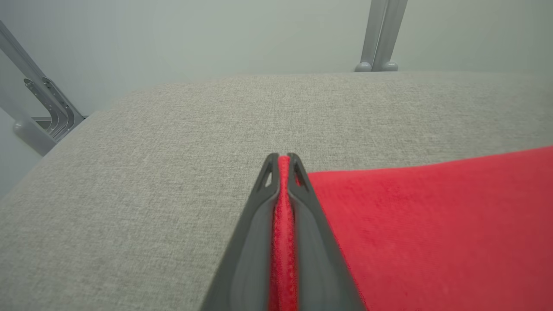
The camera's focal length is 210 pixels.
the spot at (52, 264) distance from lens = 0.12 m
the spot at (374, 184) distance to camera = 0.12 m
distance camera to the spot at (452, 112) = 0.17 m
